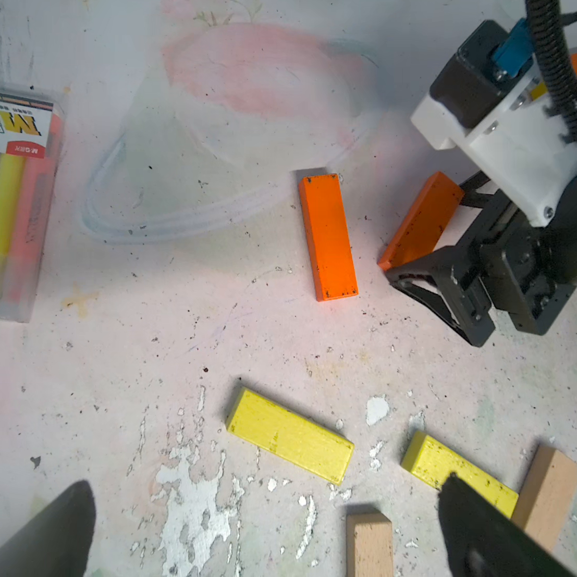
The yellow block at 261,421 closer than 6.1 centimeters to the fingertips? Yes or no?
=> no
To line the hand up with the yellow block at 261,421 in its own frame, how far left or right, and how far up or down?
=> left 0.4 centimeters, down 10.1 centimeters
